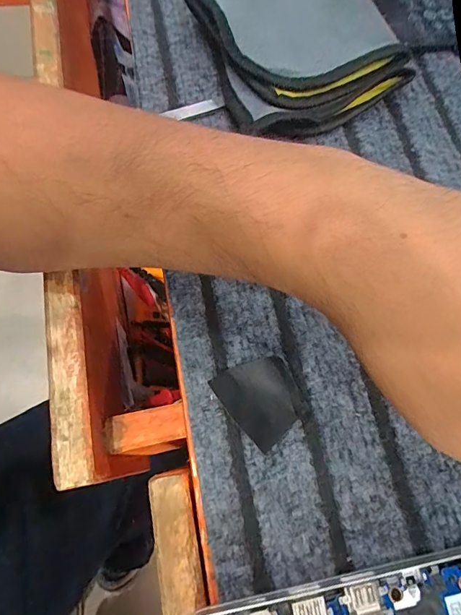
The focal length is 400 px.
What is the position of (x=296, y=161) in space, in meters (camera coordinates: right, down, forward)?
(0.022, -0.048, 0.131)

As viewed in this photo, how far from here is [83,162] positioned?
147 millimetres

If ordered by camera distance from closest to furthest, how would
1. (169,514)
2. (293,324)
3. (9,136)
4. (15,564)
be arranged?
(9,136) < (169,514) < (293,324) < (15,564)

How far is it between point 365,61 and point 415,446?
0.759 feet

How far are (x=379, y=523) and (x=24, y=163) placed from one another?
0.207 meters

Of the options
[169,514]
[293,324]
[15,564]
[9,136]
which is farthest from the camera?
[15,564]

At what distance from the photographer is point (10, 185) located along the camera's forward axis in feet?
0.504

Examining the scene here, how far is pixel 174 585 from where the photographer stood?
169 mm

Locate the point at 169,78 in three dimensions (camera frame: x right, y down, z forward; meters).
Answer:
(-0.039, -0.146, 0.257)

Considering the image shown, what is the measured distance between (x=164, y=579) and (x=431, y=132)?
29.1 cm

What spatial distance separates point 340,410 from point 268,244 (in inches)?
4.12

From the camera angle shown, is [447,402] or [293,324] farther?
[293,324]

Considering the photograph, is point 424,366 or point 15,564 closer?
point 424,366

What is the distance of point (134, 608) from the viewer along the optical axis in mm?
793

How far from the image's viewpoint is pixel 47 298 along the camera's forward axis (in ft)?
0.671

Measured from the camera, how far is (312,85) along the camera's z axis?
24.6 cm

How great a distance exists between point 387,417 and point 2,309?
3.131 ft

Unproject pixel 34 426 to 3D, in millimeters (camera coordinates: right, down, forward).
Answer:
(-205, 124, 434)

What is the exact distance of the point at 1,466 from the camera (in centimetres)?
40.6

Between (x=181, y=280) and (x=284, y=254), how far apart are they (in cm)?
9.4

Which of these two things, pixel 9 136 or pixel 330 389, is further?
pixel 330 389

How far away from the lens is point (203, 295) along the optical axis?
207mm

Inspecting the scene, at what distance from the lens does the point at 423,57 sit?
278 millimetres
